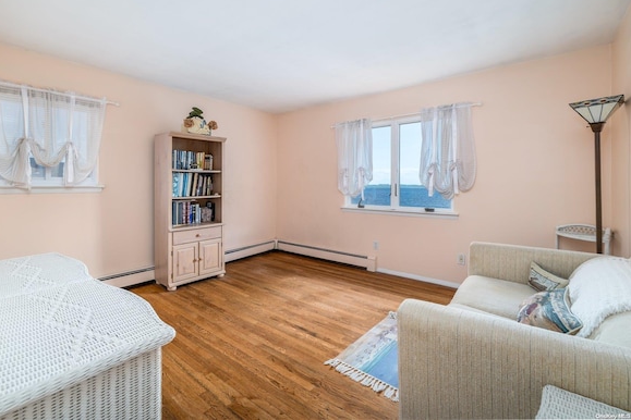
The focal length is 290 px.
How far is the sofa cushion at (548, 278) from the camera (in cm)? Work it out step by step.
Edges: (529, 265), (567, 285)
Actual size: about 27.9 cm
Size in pixels = sqrt((567 - 529)^2 + (285 - 265)^2) = 43 px
Depth = focal length * actual size / size in pixels = 290 * 27.9 / 43 = 188.2 cm
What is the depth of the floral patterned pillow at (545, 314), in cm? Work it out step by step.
Edges: (517, 321), (580, 321)
Actual size: about 30.0 cm
Size in pixels = 580 - 517 = 63 px
Depth = focal length * actual size / size in pixels = 290 * 30.0 / 63 = 138.1 cm
